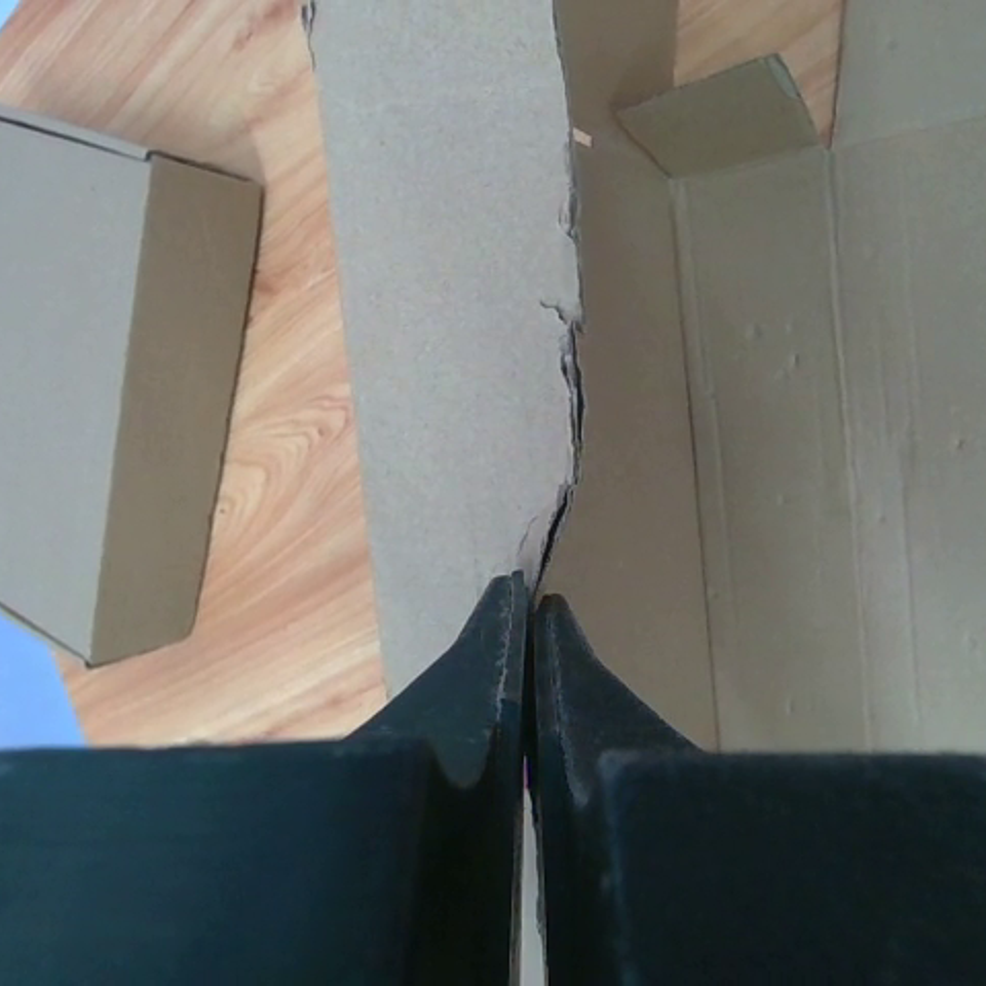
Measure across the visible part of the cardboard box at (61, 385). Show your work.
True span ≈ 26.0 cm
Edges: (26, 624), (99, 134)
Span in pixels = √((99 − 26)² + (624 − 134)²) = 495 px
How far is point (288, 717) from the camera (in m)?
0.442
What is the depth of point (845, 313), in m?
0.288
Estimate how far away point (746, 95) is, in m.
0.255
